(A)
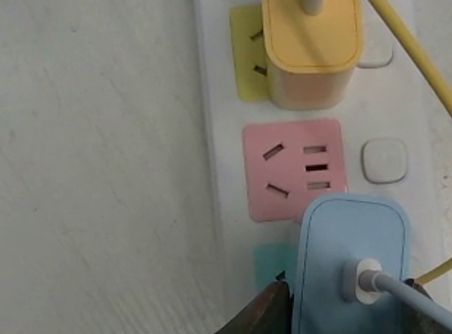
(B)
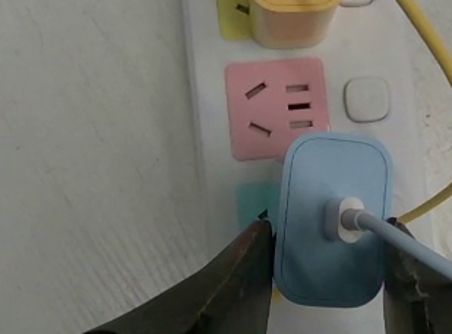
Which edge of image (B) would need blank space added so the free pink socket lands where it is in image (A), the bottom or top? Top.
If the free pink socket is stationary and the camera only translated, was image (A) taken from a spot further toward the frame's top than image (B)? Yes.
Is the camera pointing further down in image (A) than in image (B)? No.
